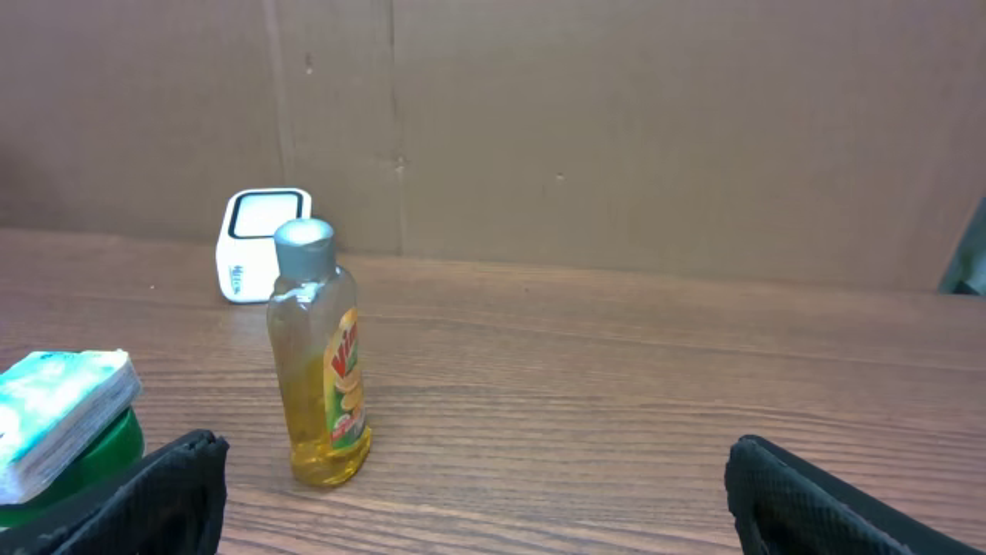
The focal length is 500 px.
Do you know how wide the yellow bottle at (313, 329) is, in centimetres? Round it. 5 cm
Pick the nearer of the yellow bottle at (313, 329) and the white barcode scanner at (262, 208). the yellow bottle
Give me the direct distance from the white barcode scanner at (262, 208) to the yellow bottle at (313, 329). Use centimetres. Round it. 33 cm
